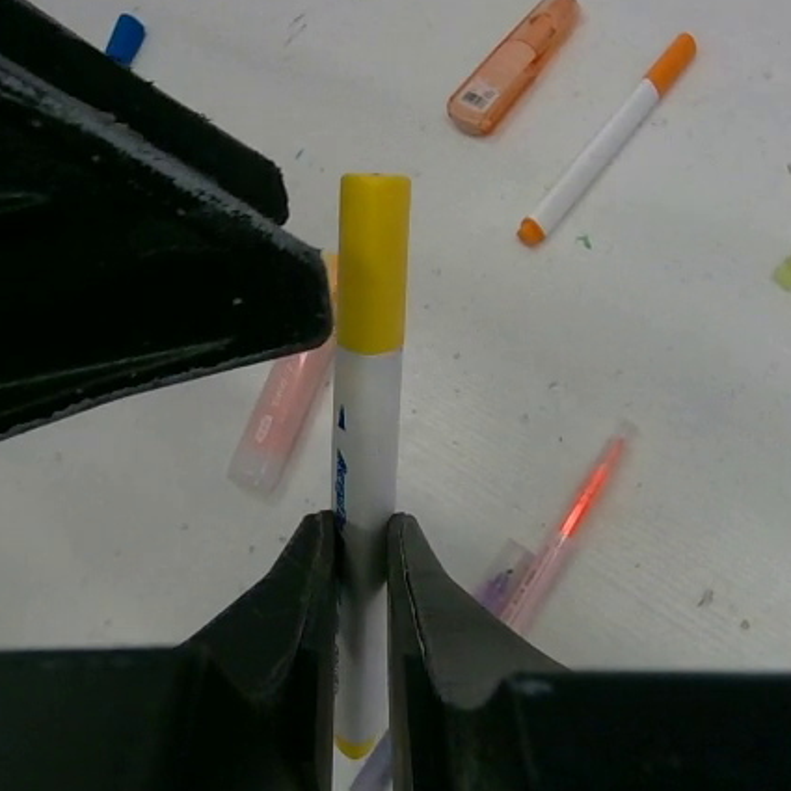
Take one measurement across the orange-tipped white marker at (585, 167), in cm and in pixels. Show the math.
True size ≈ 12.5 cm
Opposite edges: (523, 242), (693, 40)
Size in the image = √((693 - 523)² + (242 - 40)²) = 264 px
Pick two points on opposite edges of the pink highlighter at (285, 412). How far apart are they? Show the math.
True size ≈ 2.3 cm
Opposite edges: (260, 400), (305, 422)
Size in the image = √((305 - 260)² + (422 - 400)²) = 50 px
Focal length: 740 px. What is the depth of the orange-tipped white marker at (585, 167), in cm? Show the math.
Distance from the camera = focal length × true size / size in the image = 740 × 12.5 / 264 = 35.0 cm
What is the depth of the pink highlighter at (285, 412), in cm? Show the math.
Distance from the camera = focal length × true size / size in the image = 740 × 2.3 / 50 = 34.0 cm
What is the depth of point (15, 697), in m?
0.033
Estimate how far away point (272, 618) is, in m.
0.091
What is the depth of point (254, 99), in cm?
41.1
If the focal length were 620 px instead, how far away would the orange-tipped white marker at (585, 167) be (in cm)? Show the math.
Distance from the camera = focal length × true size / size in the image = 620 × 12.5 / 264 = 29.4 cm
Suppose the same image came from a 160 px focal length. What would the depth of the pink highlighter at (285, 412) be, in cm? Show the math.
Distance from the camera = focal length × true size / size in the image = 160 × 2.3 / 50 = 7.4 cm
